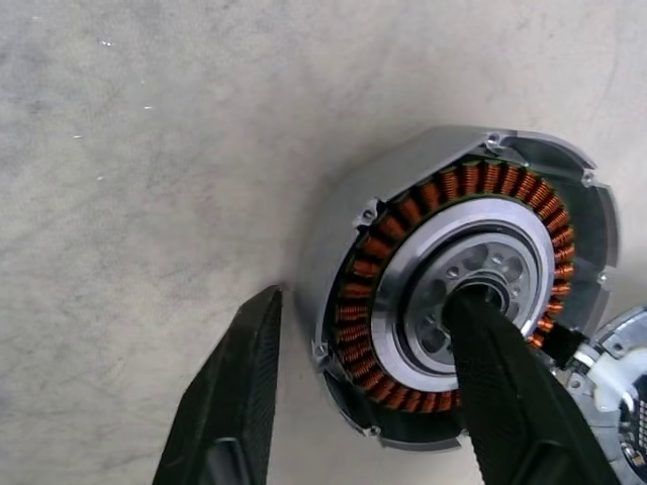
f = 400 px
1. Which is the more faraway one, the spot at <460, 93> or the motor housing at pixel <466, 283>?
The spot at <460, 93>
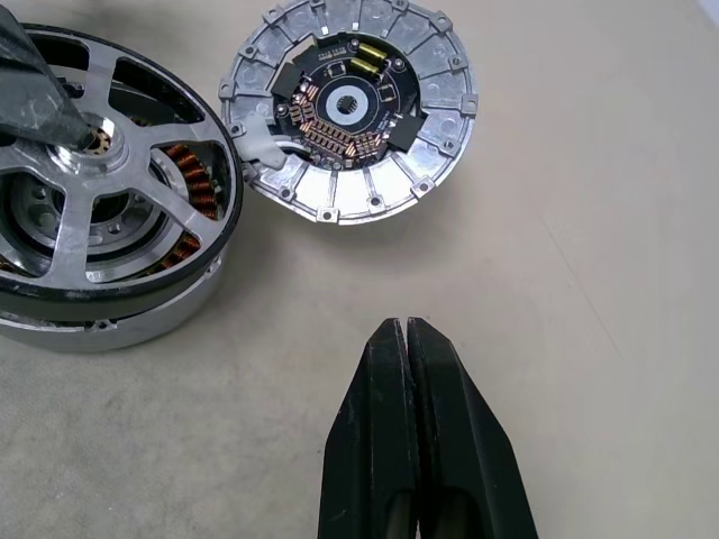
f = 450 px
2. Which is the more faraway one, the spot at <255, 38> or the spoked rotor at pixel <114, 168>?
The spot at <255, 38>
